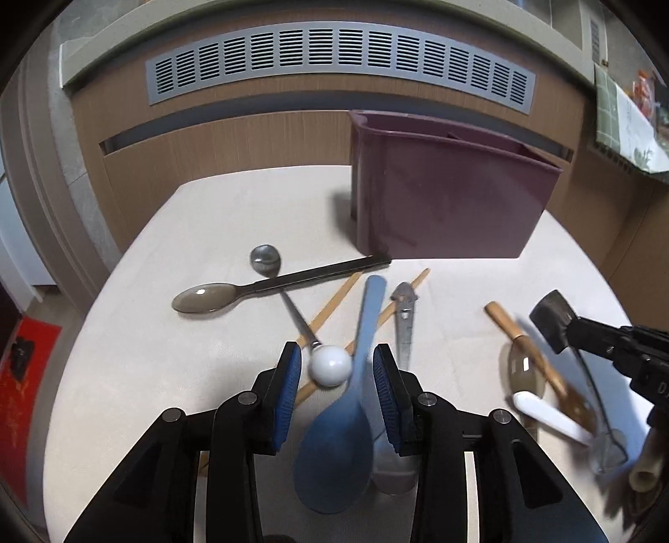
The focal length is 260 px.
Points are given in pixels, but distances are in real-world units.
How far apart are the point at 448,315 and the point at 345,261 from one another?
0.090 meters

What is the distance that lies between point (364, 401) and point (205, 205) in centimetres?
27.7

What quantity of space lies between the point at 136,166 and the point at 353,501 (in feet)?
1.651

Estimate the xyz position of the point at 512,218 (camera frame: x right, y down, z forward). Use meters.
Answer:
(0.152, -0.055, 0.179)

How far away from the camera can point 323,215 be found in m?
0.253

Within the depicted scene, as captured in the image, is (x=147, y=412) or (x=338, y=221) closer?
(x=147, y=412)

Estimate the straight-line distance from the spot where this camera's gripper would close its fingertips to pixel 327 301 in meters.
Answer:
0.051

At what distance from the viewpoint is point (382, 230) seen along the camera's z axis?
0.616 feet

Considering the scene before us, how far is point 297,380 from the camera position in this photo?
105 mm

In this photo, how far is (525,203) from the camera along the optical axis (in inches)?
6.56

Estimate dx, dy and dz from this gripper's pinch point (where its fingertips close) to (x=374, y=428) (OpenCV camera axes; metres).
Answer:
(0.020, 0.040, -0.016)

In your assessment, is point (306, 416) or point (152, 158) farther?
point (152, 158)

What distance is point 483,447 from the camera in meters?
0.059

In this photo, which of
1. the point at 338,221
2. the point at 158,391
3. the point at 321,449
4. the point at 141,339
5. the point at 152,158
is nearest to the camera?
the point at 321,449

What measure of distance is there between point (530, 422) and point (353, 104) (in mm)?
387

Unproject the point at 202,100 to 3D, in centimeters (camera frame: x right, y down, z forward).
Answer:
(-18.5, -25.3, 25.5)

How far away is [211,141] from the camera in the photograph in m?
0.303

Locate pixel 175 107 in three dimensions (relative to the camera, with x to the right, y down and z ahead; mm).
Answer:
(-231, -253, 253)

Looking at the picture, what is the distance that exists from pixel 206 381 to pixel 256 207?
0.197 meters

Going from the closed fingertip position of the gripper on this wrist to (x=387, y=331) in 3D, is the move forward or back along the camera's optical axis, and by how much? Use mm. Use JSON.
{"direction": "forward", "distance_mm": 29}

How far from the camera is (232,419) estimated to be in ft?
0.210

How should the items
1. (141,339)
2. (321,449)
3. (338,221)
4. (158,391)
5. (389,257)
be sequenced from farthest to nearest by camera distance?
1. (338,221)
2. (389,257)
3. (141,339)
4. (158,391)
5. (321,449)

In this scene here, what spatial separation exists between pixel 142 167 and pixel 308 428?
0.454 meters

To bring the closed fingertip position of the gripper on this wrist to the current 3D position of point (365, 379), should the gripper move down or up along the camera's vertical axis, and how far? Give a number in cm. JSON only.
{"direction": "down", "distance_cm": 1.9}

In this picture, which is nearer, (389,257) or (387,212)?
(387,212)

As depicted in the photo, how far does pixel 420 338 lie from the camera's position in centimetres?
15.6

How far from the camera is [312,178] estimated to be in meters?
0.315
